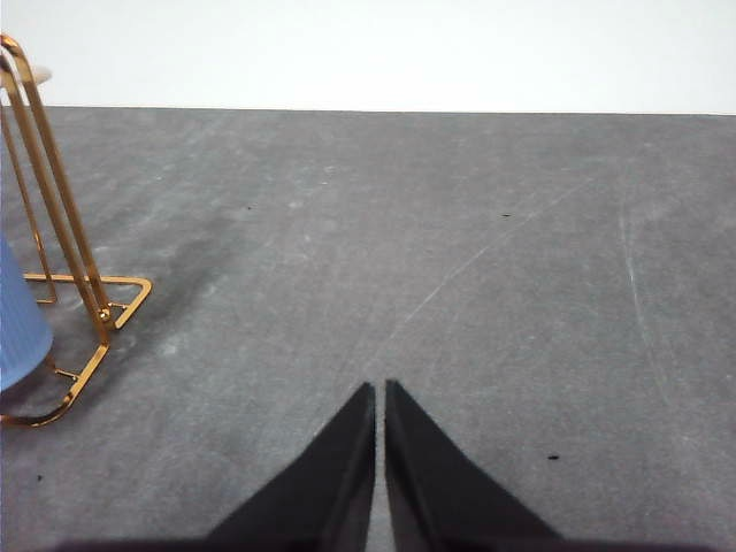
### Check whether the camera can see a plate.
No.

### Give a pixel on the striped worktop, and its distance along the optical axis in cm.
I can't spot any striped worktop.

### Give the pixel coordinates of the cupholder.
(52, 219)

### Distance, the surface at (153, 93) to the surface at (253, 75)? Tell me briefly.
Estimated: 14.2 centimetres.

